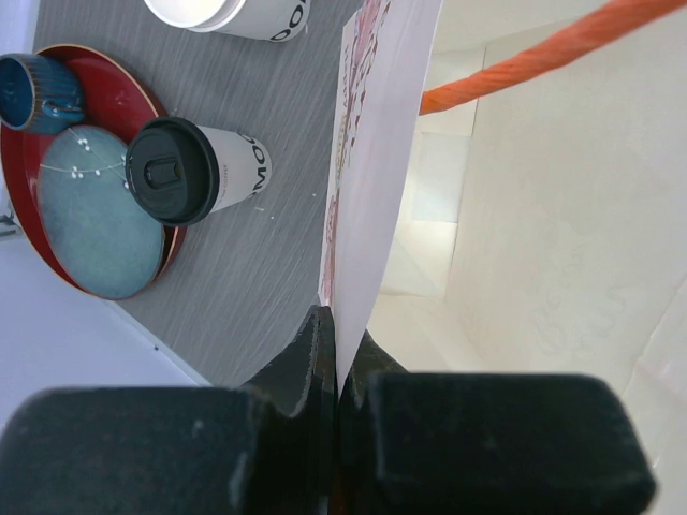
Relative to the camera, is the point at x=643, y=261 nearer than the point at x=264, y=209? True or false? True.
Relative to the camera, is the point at x=236, y=138 nearer than the point at x=196, y=98? True or false? True.
Is the point at x=77, y=211 at less than 30 centimetres from the camera? True or false? False.
Based on this photo, what's the distance between the point at x=236, y=138 and the point at x=264, y=209? Use a full sentence. Between the point at x=236, y=138 and the point at x=264, y=209, the distance is 9 centimetres.
Tell me the distance from the camera to the point at x=20, y=364. Use a full sentence. The camera is separated from the point at x=20, y=364 by 51 centimetres.
how far apart the point at x=77, y=211 and the point at x=196, y=98
Use a full sentence. A string stretched from the point at x=77, y=211 to the point at x=196, y=98 would measure 23 centimetres.
